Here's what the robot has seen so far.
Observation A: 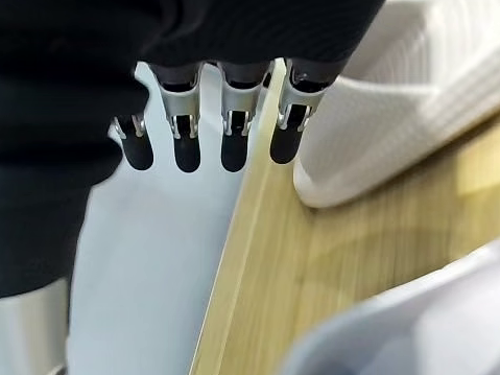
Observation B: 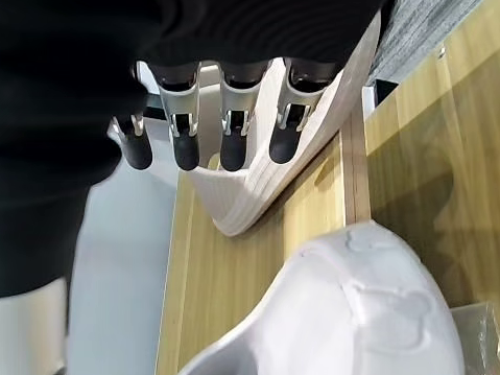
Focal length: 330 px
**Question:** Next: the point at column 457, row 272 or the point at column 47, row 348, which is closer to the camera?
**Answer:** point at column 47, row 348

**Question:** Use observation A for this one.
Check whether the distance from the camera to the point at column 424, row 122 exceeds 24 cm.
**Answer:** No

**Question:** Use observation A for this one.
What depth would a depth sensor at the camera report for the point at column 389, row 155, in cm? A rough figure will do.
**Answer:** 20

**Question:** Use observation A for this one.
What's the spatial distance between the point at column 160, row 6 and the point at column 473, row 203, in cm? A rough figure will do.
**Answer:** 16

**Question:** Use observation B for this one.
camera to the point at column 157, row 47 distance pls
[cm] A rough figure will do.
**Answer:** 7

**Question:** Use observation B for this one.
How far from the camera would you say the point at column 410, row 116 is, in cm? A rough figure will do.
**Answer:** 46

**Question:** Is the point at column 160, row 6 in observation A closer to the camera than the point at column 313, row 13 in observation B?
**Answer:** Yes

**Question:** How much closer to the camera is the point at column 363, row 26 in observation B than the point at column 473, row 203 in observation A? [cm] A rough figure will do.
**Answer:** 7

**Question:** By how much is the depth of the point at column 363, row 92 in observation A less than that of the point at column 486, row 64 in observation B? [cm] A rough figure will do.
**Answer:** 16

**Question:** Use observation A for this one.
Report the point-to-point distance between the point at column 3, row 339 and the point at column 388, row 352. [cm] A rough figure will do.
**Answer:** 15

